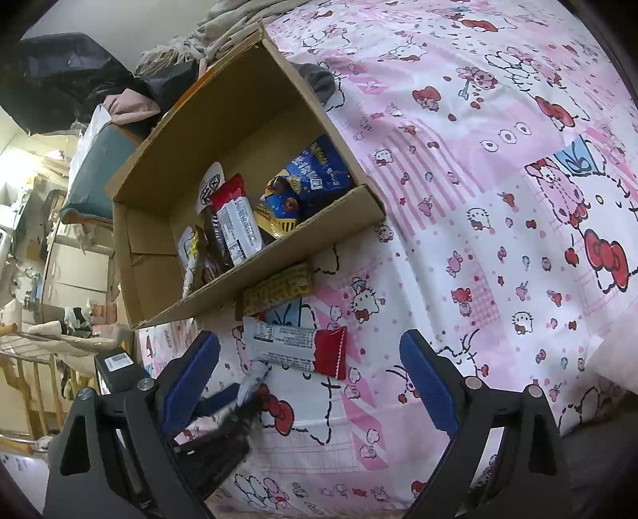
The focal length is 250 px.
Need depth of pixel (433,267) from the camera. I need it in cm.
16.6 cm
What's the difference between how far pixel (258,110) is and how far pixel (202,436) is from the camera? I need it in cm.
8.5 cm
the camera and pixel (150,232) more than 20 cm apart? Write 1 for yes and 0 for no.
1
Distance from camera: which is greater, pixel (351,161) or pixel (235,290)?
pixel (235,290)
What's the distance to pixel (156,306) from the camera position? I need it in cm.
26.4 cm
For the log: distance between pixel (156,306) and pixel (258,110)? I need it in cm.
26.6 cm
